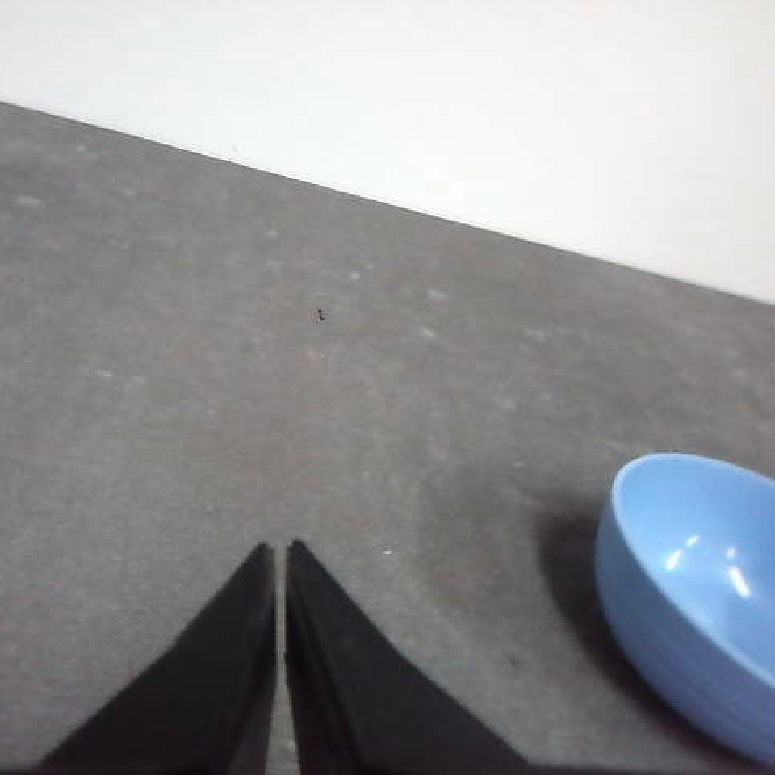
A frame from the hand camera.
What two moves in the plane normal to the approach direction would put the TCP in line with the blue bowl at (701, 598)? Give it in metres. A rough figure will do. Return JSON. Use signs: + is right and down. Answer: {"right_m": 0.18, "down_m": 0.12}
